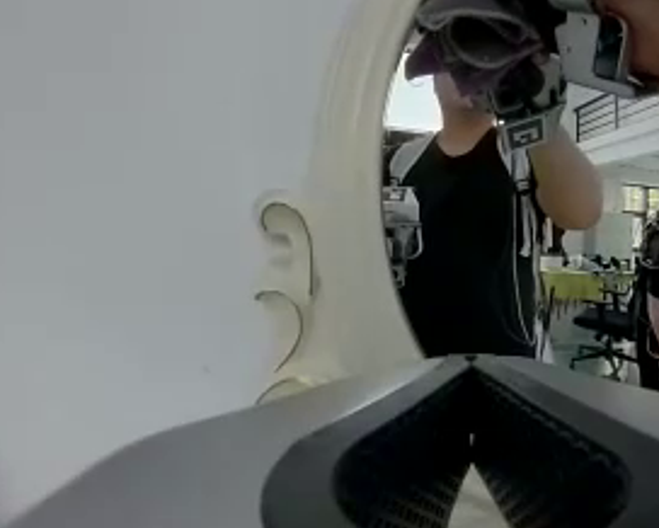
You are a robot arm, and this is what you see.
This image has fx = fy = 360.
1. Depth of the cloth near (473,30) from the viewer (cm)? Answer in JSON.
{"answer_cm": 24.0}
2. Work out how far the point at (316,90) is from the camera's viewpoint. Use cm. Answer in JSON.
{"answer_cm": 24.8}
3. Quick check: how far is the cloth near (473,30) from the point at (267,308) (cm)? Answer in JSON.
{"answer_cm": 27.0}
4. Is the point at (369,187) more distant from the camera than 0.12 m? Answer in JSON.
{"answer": true}
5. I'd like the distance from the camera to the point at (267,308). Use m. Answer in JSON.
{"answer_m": 0.278}
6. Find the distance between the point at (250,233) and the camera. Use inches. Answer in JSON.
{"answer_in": 10.7}
